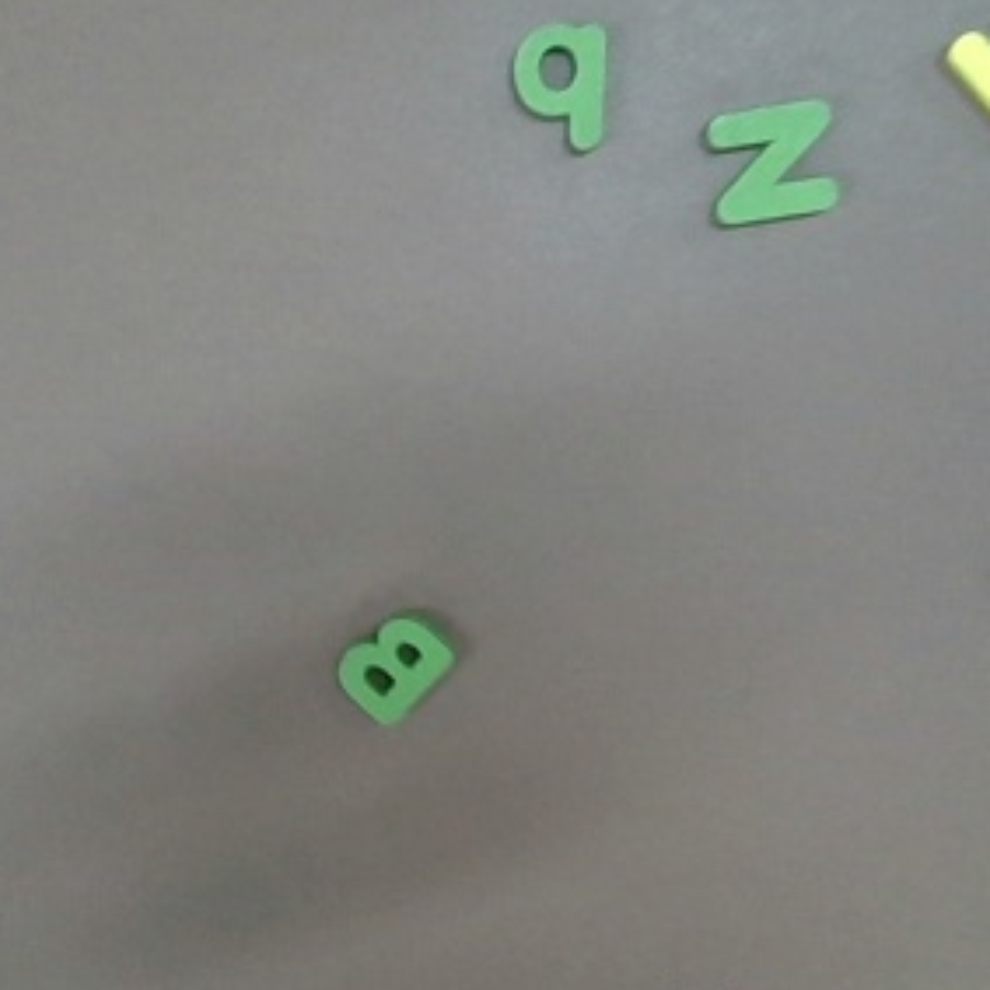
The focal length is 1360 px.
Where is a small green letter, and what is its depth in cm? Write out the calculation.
Position in the image: (582, 47)
Edges: (515, 89), (603, 89)
Size in the image = 603 - 515 = 88 px
True size ≈ 2.4 cm
Depth = focal length * true size / size in the image = 1360 * 2.4 / 88 = 37.1 cm
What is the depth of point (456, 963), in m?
0.42
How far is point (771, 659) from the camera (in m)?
0.39
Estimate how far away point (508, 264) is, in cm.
38.2
